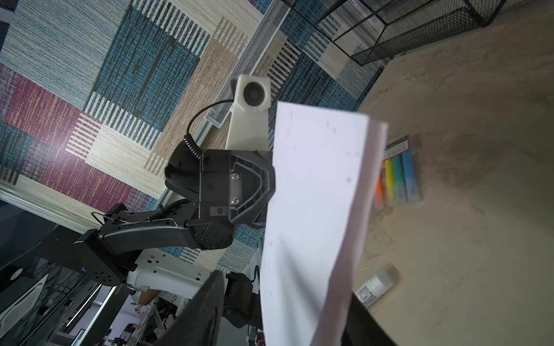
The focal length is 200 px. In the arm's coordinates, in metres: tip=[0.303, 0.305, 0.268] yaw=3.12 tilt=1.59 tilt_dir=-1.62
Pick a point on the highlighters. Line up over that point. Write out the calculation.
Highlighters: at (398, 176)
Where the gripper would land: below the picture
Offset right in the picture ~ 0.079 m
Offset up in the picture ~ 0.254 m
Picture right, in the arm's axes = (cos(yaw), sin(yaw)) = (cos(3.12), sin(3.12)) = (-1.000, 0.022)
Picture up, in the arm's axes = (-sin(yaw), cos(yaw)) = (-0.022, -1.000)
Move = offset right * picture right + offset up * picture up = 0.079 * (-1.000, 0.022) + 0.254 * (-0.022, -1.000) = (-0.085, -0.252) m
Goal = tip + move = (0.303, 0.305) + (-0.085, -0.252) = (0.218, 0.053) m
Distance to move = sqrt((-0.085)**2 + (-0.252)**2) = 0.266 m
Already lined up (within 0.02 m)? 0.266 >= 0.02, so no
